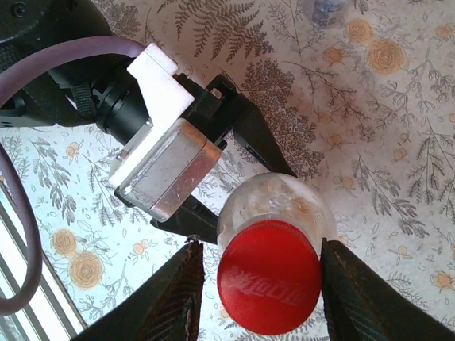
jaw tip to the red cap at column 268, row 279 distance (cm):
1.0
